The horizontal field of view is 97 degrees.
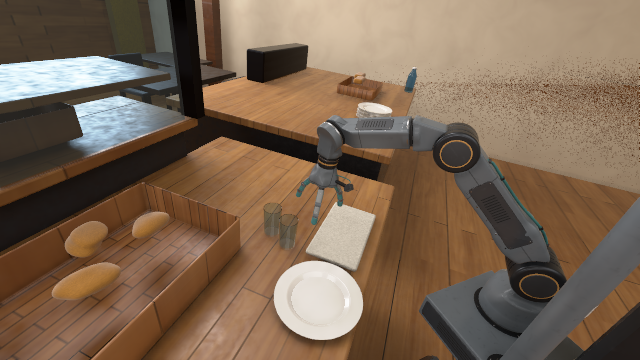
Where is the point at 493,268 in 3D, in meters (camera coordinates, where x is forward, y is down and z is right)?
(2.339, 0.730, 1.431)

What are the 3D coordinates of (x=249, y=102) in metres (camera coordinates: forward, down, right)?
(2.316, -0.633, -0.576)

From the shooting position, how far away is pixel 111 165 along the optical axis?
1173mm

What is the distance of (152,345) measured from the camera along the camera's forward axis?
719 mm

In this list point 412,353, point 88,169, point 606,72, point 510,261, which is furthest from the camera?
point 606,72

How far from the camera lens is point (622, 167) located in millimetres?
3878

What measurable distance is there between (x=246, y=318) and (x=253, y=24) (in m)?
5.046

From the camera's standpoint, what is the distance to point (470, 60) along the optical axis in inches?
154.83

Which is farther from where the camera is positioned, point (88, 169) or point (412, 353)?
point (412, 353)

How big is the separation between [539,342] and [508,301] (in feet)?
0.584

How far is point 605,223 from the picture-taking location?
316.4 centimetres

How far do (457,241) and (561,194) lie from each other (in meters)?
2.161

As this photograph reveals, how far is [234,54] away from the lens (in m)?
5.132

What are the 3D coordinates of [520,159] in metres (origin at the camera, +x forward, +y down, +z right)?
(4.273, -0.309, 3.020)

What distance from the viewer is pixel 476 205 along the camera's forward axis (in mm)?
691

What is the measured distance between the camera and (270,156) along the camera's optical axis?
1.687m

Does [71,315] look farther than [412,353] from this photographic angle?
No

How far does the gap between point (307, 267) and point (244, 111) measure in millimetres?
1493

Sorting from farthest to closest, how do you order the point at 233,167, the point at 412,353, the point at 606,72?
the point at 606,72 > the point at 412,353 > the point at 233,167

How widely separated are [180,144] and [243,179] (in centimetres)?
40.2

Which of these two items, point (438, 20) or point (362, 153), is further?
point (438, 20)

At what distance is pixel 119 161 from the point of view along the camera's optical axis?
120.1cm

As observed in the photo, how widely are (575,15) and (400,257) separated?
12.039 ft
